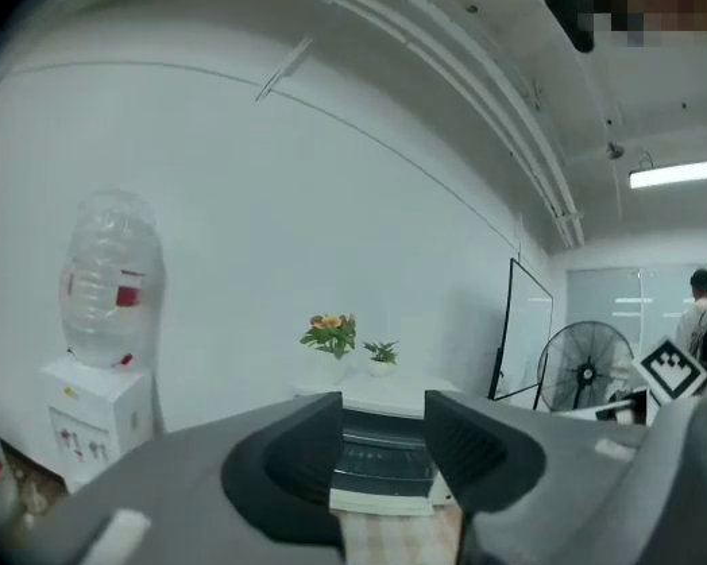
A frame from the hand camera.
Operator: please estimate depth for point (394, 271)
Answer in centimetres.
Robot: I'd say 102.7 centimetres.
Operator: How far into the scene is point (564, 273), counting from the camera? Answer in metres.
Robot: It's about 2.048 metres away.
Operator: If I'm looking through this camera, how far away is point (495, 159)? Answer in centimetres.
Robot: Roughly 174.3 centimetres.
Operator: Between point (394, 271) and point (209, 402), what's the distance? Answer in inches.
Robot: My estimate is 39.4 inches.
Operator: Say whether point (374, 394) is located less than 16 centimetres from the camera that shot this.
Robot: nope
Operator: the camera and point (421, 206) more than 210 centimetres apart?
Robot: nope
